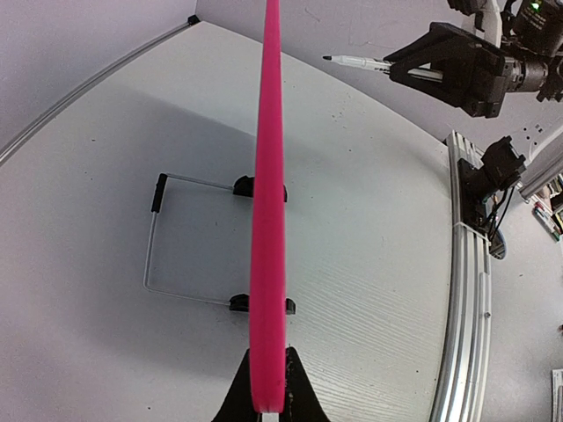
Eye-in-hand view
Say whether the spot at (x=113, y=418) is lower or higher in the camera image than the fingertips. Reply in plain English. In the camera image, the spot at (x=113, y=418) appears lower than the fingertips.
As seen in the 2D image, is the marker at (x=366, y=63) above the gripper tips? Yes.
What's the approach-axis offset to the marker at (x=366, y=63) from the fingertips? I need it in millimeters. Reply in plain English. Along the tool axis, the marker at (x=366, y=63) sits beyond the tool tip by 187 millimeters.
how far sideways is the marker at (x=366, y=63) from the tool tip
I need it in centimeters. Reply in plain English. I need to move sideways to line up with the marker at (x=366, y=63), and the move is 7.5 centimeters right.
